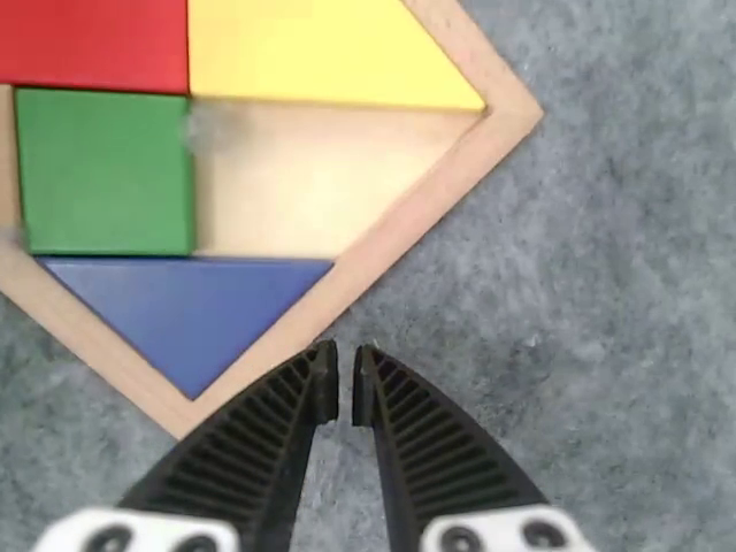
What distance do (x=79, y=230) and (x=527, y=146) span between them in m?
0.111

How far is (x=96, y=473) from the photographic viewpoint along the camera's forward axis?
0.135 metres

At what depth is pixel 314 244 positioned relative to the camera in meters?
0.132

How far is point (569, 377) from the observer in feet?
0.482

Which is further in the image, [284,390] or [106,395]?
[106,395]

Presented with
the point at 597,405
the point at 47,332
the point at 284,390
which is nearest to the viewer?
the point at 284,390

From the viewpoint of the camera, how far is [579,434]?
5.92 inches

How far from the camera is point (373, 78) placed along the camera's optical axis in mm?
125

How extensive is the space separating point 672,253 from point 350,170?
93 millimetres

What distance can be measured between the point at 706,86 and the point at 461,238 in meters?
0.079

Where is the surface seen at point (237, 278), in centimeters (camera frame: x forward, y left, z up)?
(12.5, 3.5, -0.1)

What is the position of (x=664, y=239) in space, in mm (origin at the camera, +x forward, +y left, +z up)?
(146, -79, 10)

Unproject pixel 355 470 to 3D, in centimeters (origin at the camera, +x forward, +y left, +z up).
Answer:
(14.4, 0.7, -5.4)

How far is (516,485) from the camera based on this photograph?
0.275ft

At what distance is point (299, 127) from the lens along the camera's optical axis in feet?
0.420

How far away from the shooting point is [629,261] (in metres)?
0.145

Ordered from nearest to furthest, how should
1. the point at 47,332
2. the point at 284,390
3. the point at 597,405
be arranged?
1. the point at 284,390
2. the point at 47,332
3. the point at 597,405

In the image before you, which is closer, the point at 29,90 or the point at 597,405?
the point at 29,90

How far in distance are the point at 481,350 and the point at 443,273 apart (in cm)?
2.4

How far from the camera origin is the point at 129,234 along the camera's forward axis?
12.0 centimetres

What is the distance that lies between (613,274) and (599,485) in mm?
63

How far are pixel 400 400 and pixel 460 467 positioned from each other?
22 millimetres

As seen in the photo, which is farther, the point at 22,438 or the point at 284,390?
the point at 22,438
